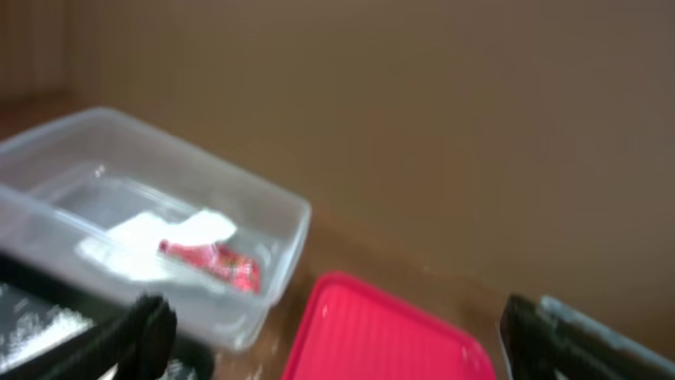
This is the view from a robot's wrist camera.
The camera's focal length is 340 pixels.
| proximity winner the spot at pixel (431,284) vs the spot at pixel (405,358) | spot at pixel (405,358) |
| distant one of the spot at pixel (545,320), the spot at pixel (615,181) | spot at pixel (615,181) |
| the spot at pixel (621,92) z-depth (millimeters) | 488 |
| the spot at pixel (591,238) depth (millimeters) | 608 |
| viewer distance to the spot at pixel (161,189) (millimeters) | 502 |
